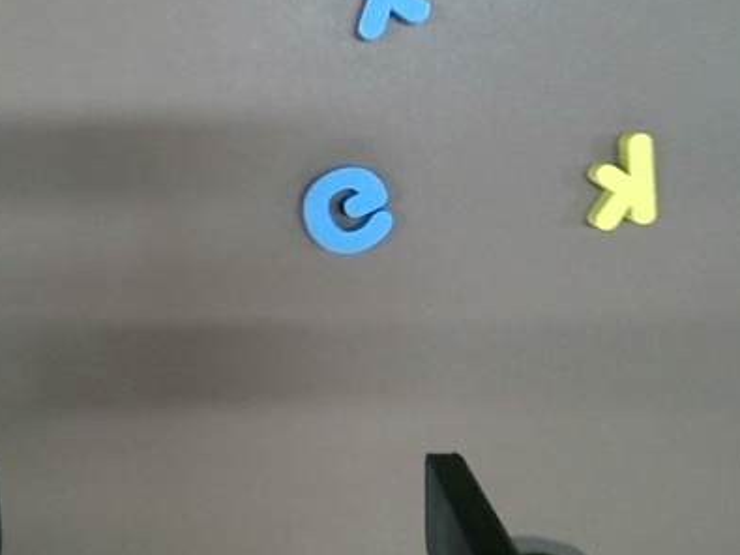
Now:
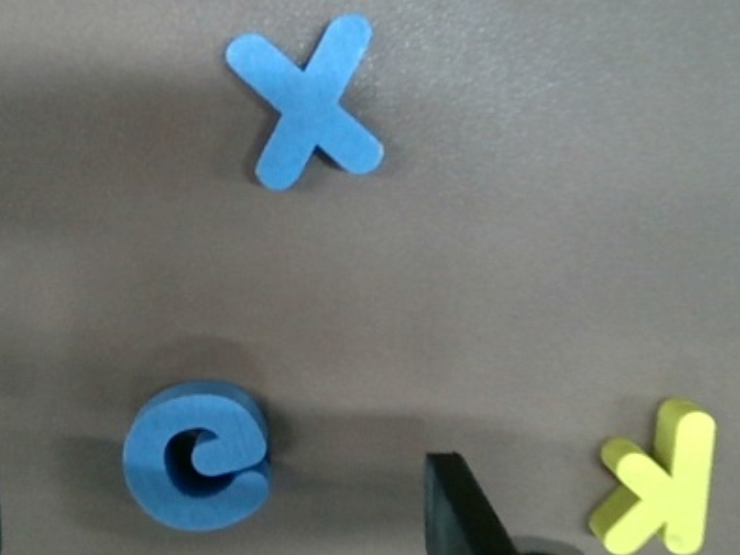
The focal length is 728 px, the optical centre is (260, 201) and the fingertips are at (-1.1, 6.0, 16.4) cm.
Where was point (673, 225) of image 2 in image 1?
[609, 27]
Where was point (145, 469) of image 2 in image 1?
[318, 218]
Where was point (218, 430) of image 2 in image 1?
[357, 189]
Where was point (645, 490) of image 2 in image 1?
[615, 186]
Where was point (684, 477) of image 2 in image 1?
[638, 173]
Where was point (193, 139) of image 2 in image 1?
[319, 19]
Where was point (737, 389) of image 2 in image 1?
[664, 120]
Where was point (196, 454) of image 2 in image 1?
[347, 204]
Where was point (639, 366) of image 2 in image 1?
[603, 116]
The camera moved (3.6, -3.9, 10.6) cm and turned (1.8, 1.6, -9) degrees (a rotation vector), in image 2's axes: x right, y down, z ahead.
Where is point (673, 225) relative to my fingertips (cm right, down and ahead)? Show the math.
In image 1: (609, 27)
Lens distortion: small
Without the rotation = (609, 27) rotated by (-1.8, -1.6, 9) degrees = (603, 107)
Disparity in y = 107 − 225 = -118 px
Pixels from centre = 107 − 201 = -94 px
Depth = (focal length × move down − pixels from centre × move ahead) ÷ disparity = (728 × (-3.9) − (-94) × 10.6) ÷ (-118) = (-2839.2 − (-996.4)) ÷ (-118) = -1842.8 ÷ (-118) = 15.6 cm
Right of the camera = (x − centre x) × depth ÷ focal length = (673 − 260) × 15.6 ÷ 728 = 8.8 cm
Down from the camera = (y − centre y) × depth ÷ focal length = (225 − 201) × 15.6 ÷ 728 = 0.5 cm
From the fingertips = (right, down, depth) − fingertips = (8.8, 0.5, 15.6) − (-1.1, 6.0, 16.4) = (9.9, -5.5, -0.8) cm
Between the fingers? no
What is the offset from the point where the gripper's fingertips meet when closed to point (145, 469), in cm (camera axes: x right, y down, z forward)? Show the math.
In image 1: (318, 218)
Lens distortion: small
Without the rotation = (318, 218) rotated by (-1.8, -1.6, 9) degrees = (293, 248)
Disparity in y = 248 − 469 = -221 px
Pixels from centre = 248 − 201 = 47 px
Depth = (focal length × move down − pixels from centre × move ahead) ÷ disparity = (728 × (-3.9) − 47 × 10.6) ÷ (-221) = (-2839.2 − 498.2) ÷ (-221) = -3337.4 ÷ (-221) = 15.1 cm
Right of the camera = (x − centre x) × depth ÷ focal length = (145 − 260) × 15.1 ÷ 728 = -2.4 cm
Down from the camera = (y − centre y) × depth ÷ focal length = (469 − 201) × 15.1 ÷ 728 = 5.6 cm
From the fingertips = (right, down, depth) − fingertips = (-2.4, 5.6, 15.1) − (-1.1, 6.0, 16.4) = (-1.3, -0.4, -1.3) cm
Between the fingers? yes
